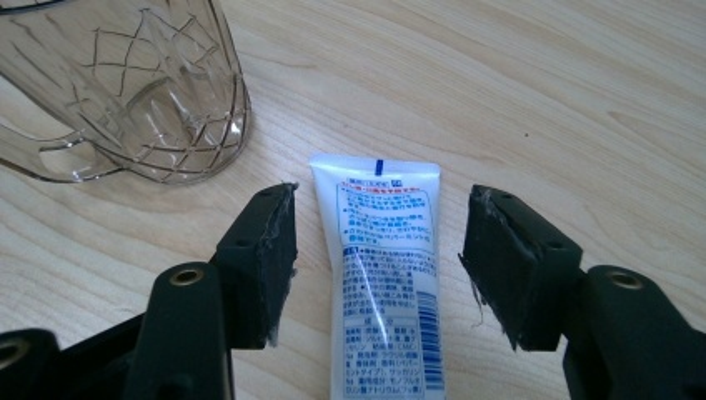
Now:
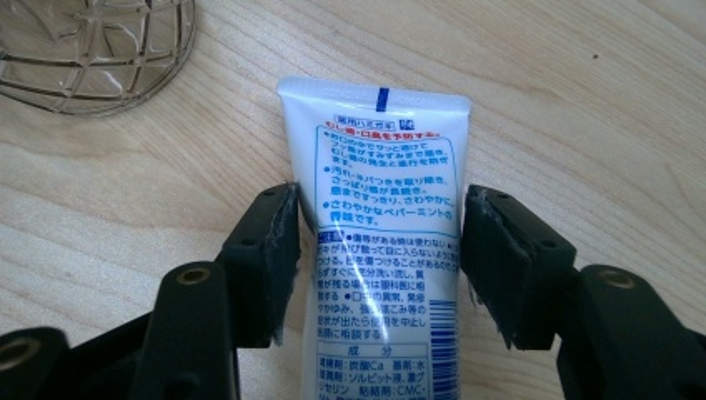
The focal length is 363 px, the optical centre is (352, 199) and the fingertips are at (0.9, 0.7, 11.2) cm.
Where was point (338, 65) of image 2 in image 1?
[348, 147]
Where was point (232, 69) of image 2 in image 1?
[275, 151]
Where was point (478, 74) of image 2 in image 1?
[445, 149]
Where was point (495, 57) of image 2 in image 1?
[456, 138]
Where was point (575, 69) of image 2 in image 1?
[513, 143]
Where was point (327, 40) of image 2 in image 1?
[339, 131]
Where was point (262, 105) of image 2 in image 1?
[296, 175]
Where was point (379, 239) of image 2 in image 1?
[381, 252]
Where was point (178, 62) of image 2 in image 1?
[240, 148]
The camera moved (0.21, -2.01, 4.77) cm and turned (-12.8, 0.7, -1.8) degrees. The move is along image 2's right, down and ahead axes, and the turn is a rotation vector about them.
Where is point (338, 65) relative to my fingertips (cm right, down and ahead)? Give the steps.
Same point in image 1: (348, 147)
Lens distortion: small
With the camera's turn undone = (348, 147) rotated by (12.8, -0.7, 1.8) degrees = (346, 60)
Shift in x = 346 - 338 = 8 px, too small to triangulate
Depth by eye ~ 12.7 cm
Right of the camera = (x - centre x) * depth / focal length = (338 - 352) * 12.7 / 363 = -0.5 cm
Down from the camera = (y - centre y) * depth / focal length = (65 - 199) * 12.7 / 363 = -4.7 cm
Offset = (right, down, depth) - fingertips = (-0.5, -4.7, 12.7) - (0.9, 0.7, 11.2) = (-1.4, -5.4, 1.5) cm
Is that point where the fingertips would close? no
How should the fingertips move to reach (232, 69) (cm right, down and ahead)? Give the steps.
Same point in image 1: (275, 151)
Lens distortion: small
With the camera's turn undone = (275, 151) rotated by (12.8, -0.7, 1.8) degrees = (269, 62)
Shift in x = 269 - 232 = 37 px
Pixels from centre = 269 - 352 = -83 px
Depth = (focal length * move right - pixels from centre * move ahead) / shift = (363 * 0.21 - (-83) * 4.77) / 37 = (76.23 - (-395.91)) / 37 = 472.14 / 37 = 12.8 cm
Right of the camera = (x - centre x) * depth / focal length = (232 - 352) * 12.8 / 363 = -4.2 cm
Down from the camera = (y - centre y) * depth / focal length = (69 - 199) * 12.8 / 363 = -4.6 cm
Offset = (right, down, depth) - fingertips = (-4.2, -4.6, 12.8) - (0.9, 0.7, 11.2) = (-5.1, -5.3, 1.6) cm
Is that point where the fingertips would close? no
